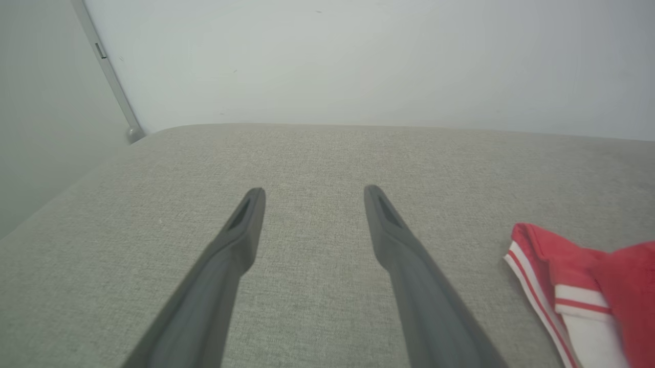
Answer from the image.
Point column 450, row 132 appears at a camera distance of 39.7 centimeters.
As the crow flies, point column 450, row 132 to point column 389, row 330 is 33.1 centimeters.
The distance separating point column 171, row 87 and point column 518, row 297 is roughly 79.7 centimeters.
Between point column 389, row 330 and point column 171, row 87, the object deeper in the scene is point column 171, row 87.
